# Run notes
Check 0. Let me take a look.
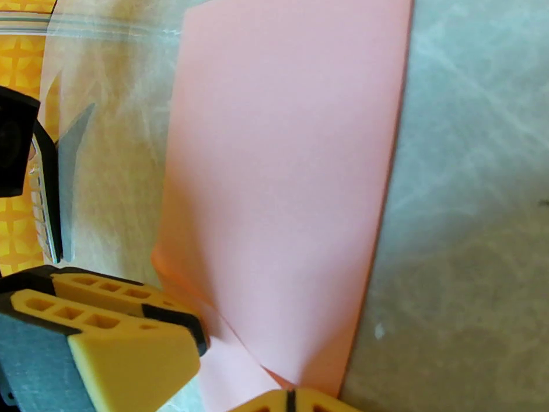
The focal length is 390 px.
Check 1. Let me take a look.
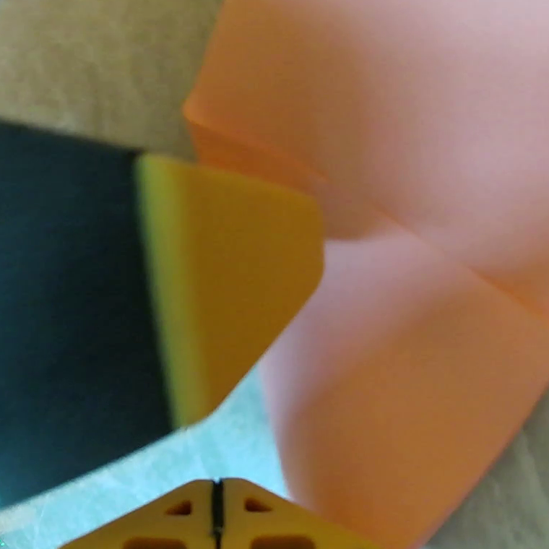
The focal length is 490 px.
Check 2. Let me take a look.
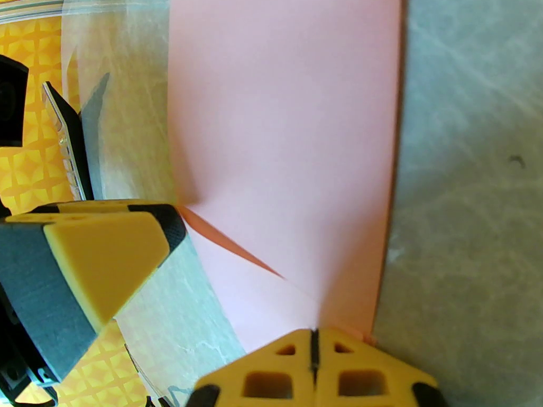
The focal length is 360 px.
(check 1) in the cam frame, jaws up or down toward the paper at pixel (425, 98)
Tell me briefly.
Up, in the camera frame.
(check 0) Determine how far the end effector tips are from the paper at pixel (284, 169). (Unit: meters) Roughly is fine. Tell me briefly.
Around 0.06 m to the paper at pixel (284, 169).
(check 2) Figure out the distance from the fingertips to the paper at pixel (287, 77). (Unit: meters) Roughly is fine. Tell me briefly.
Around 0.07 m, I'd say.
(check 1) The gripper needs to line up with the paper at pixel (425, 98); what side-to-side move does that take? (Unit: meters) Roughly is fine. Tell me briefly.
Maybe 0.04 m to the right.
